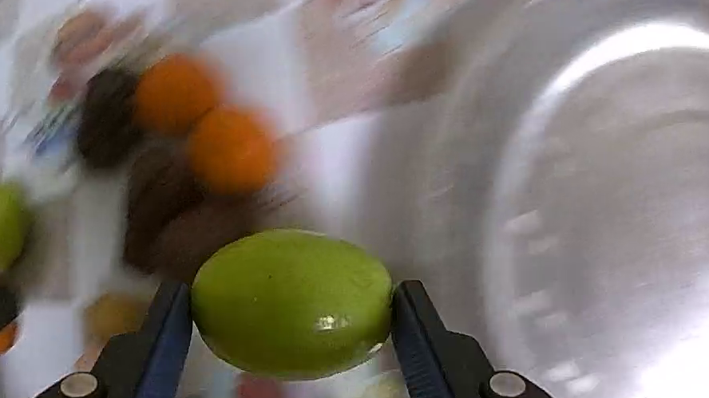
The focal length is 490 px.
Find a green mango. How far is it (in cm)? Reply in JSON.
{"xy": [287, 304], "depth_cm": 10.5}
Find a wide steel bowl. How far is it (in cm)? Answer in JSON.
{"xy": [663, 199], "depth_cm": 14.4}
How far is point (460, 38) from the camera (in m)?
0.188
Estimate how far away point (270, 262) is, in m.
0.111
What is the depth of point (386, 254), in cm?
17.9
